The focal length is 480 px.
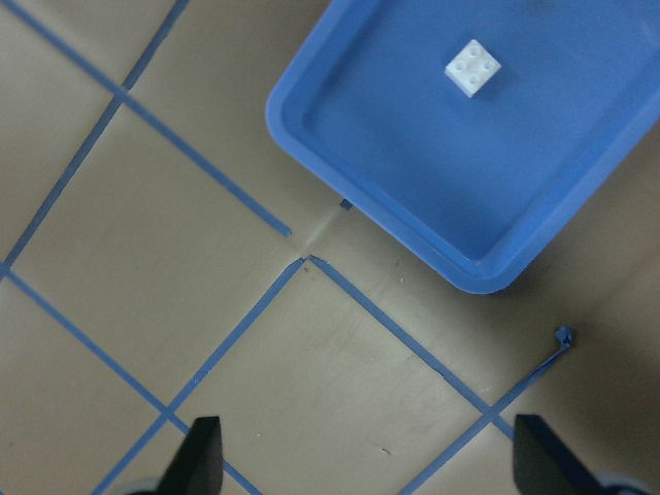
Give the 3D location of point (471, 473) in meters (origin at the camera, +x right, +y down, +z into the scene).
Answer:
(0.138, 0.228, 0.478)

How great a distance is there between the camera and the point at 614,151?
15.27 inches

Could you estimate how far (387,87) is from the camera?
1.423 ft

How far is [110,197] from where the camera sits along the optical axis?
0.49m

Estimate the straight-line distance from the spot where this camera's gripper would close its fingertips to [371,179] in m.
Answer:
0.31

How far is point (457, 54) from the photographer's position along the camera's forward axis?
420mm

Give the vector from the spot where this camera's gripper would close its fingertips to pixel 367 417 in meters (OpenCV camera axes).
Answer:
(0.022, 0.115, 0.326)

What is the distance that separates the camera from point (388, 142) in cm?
44.1

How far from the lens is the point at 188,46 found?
459 millimetres

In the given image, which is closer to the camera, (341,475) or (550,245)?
(550,245)

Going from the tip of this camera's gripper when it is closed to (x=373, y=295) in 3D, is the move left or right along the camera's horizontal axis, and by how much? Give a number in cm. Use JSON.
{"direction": "right", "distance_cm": 2.7}

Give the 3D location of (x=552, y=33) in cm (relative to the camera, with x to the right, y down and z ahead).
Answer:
(18.6, -18.2, 40.6)

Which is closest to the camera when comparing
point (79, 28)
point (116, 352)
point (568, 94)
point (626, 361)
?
point (568, 94)

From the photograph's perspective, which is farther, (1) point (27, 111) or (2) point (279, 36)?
(1) point (27, 111)

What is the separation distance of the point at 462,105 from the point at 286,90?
0.517 feet

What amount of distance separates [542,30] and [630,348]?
29.5 centimetres

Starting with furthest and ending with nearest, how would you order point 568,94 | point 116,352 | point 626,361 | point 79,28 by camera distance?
point 116,352, point 79,28, point 626,361, point 568,94

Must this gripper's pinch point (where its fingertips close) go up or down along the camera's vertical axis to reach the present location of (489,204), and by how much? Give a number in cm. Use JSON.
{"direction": "up", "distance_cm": 9.7}

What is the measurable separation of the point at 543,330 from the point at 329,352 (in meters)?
0.21

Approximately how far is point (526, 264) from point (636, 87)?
176mm

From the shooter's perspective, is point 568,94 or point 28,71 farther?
point 28,71

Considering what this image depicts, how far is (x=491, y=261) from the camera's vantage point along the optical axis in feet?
1.43

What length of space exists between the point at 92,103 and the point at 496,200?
0.41 m

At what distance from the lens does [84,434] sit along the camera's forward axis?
541 mm

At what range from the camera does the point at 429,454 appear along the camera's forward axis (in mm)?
482

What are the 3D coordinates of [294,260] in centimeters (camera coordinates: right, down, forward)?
(-4.0, 1.3, 47.4)

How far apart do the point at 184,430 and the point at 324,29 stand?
432 millimetres
